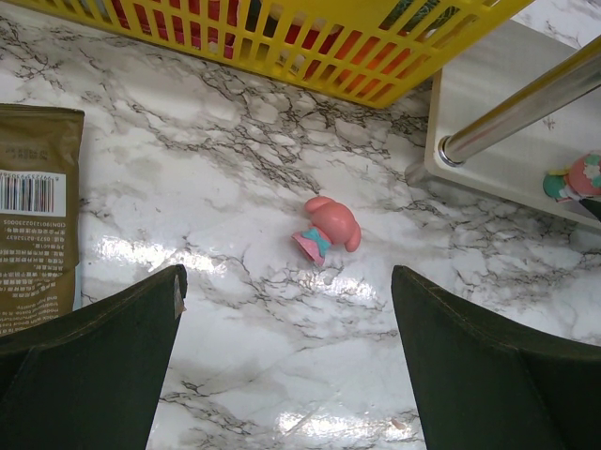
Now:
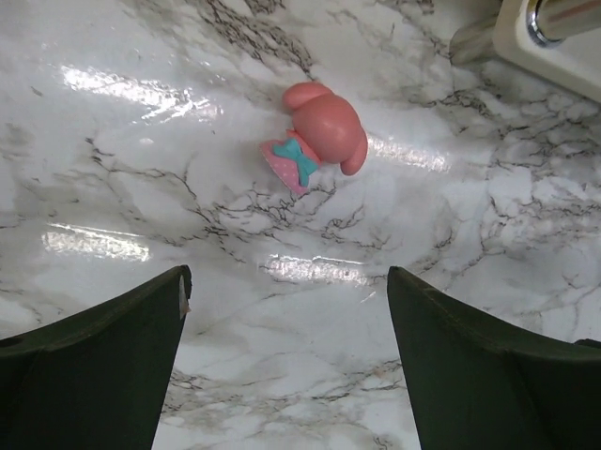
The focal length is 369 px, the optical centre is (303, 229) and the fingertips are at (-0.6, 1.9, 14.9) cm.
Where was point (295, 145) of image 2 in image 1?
[315, 231]
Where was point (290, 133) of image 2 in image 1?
[311, 226]
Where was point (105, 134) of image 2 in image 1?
[194, 233]
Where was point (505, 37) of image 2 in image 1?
[431, 163]
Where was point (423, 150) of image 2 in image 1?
[399, 239]
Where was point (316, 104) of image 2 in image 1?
[326, 208]
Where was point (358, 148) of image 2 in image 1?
[355, 232]
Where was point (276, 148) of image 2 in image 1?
[303, 233]
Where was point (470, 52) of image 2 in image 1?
[417, 176]
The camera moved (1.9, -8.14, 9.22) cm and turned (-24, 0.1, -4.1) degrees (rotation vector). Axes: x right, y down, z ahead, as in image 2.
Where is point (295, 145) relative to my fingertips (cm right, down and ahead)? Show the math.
Match in image 1: (315, 231)
Lens distortion: small
Without the rotation = (315, 231) rotated by (24, -0.1, 4.1) degrees = (321, 68)
Shift in y = 68 - 145 = -77 px
Pixels from centre = 68 - 229 = -161 px
Depth = (focal length * move down - pixels from centre * move ahead) / shift = (369 * (-8.14) - (-161) * 9.22) / (-77) = (-3003.66 - (-1484.42)) / (-77) = -1519.24 / (-77) = 19.7 cm
Right of the camera = (x - centre x) * depth / focal length = (295 - 303) * 19.7 / 369 = -0.4 cm
Down from the camera = (y - centre y) * depth / focal length = (145 - 229) * 19.7 / 369 = -4.5 cm
From the fingertips = (right, down, depth) - fingertips = (-0.4, -4.5, 19.7) - (-0.6, 1.9, 14.9) = (0.2, -6.4, 4.8) cm
Between the fingers? no
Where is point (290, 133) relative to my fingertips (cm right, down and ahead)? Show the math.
Match in image 1: (311, 226)
Lens distortion: small
Without the rotation = (311, 226) rotated by (24, -0.1, 4.1) degrees = (317, 62)
Shift in y = 62 - 133 = -71 px
Pixels from centre = 62 - 229 = -167 px
Depth = (focal length * move down - pixels from centre * move ahead) / shift = (369 * (-8.14) - (-167) * 9.22) / (-71) = (-3003.66 - (-1539.74)) / (-71) = -1463.92 / (-71) = 20.6 cm
Right of the camera = (x - centre x) * depth / focal length = (290 - 303) * 20.6 / 369 = -0.7 cm
Down from the camera = (y - centre y) * depth / focal length = (133 - 229) * 20.6 / 369 = -5.4 cm
From the fingertips = (right, down, depth) - fingertips = (-0.7, -5.4, 20.6) - (-0.6, 1.9, 14.9) = (-0.1, -7.3, 5.7) cm
Between the fingers? no
